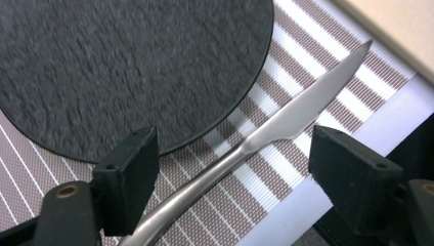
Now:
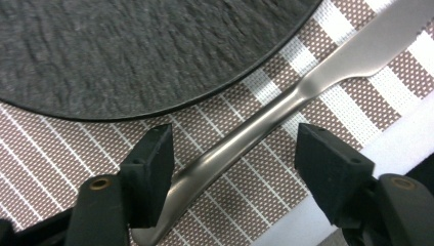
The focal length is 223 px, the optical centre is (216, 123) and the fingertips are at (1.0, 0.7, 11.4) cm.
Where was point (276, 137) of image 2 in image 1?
[229, 181]
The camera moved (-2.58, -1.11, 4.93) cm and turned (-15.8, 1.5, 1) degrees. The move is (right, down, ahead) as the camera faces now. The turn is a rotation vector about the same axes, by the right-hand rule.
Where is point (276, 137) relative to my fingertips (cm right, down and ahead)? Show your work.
Match in image 1: (229, 181)
Lens distortion: small
Corrected for the turn = (229, 181) rotated by (15.8, -1.5, -1) degrees = (223, 118)
Disparity in x = 223 - 276 = -53 px
Pixels from centre = 223 - 216 = 7 px
Depth = (focal length * move right - pixels from centre * move ahead) / disparity = (223 * (-2.58) - 7 * 4.93) / (-53) = (-575.34 - 34.51) / (-53) = -609.85 / (-53) = 11.5 cm
Right of the camera = (x - centre x) * depth / focal length = (276 - 216) * 11.5 / 223 = 3.1 cm
Down from the camera = (y - centre y) * depth / focal length = (137 - 123) * 11.5 / 223 = 0.7 cm
From the fingertips = (right, down, depth) - fingertips = (3.1, 0.7, 11.5) - (1.0, 0.7, 11.4) = (2.1, 0.0, 0.1) cm
Between the fingers? maybe
